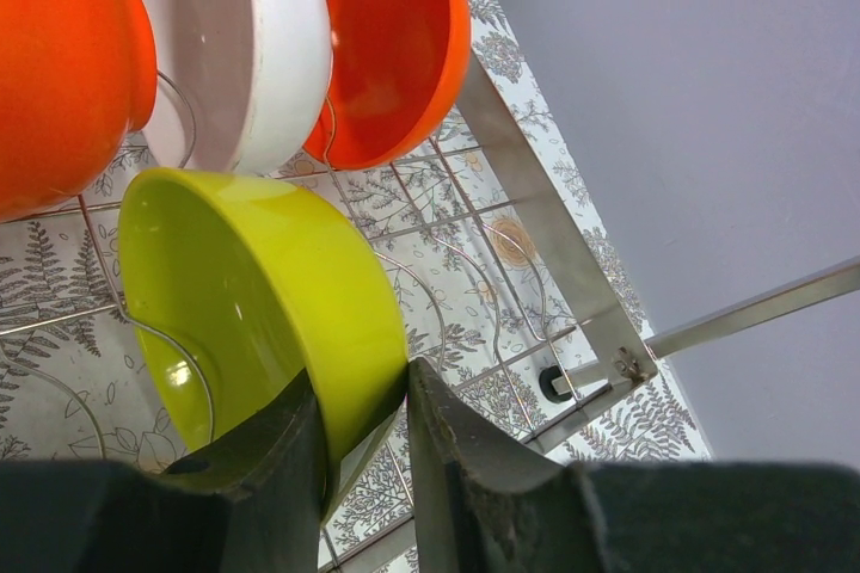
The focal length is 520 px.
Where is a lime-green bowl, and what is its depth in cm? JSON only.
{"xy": [243, 283], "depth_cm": 18.2}
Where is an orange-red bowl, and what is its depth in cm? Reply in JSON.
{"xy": [49, 59], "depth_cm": 13.1}
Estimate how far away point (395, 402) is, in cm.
13.2
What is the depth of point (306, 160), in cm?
31.3
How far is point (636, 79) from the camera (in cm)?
45.1
